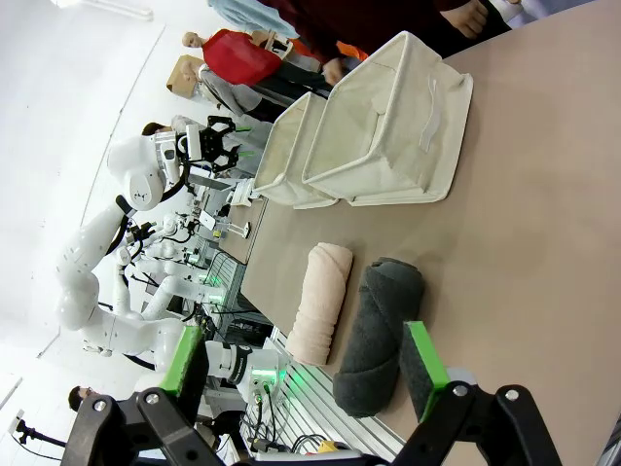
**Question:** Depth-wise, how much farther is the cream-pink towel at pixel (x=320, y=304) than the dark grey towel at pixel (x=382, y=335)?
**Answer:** The cream-pink towel at pixel (x=320, y=304) sits 17.8 centimetres further back.

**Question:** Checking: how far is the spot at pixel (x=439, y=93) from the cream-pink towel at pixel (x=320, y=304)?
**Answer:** Around 38.6 centimetres, point to point.

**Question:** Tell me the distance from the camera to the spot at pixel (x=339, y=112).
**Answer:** Its depth is about 68.8 centimetres.

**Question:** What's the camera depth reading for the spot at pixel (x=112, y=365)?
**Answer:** The spot at pixel (x=112, y=365) sits about 389.1 centimetres away.

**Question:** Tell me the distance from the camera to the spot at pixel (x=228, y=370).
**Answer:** That's 102.5 centimetres.

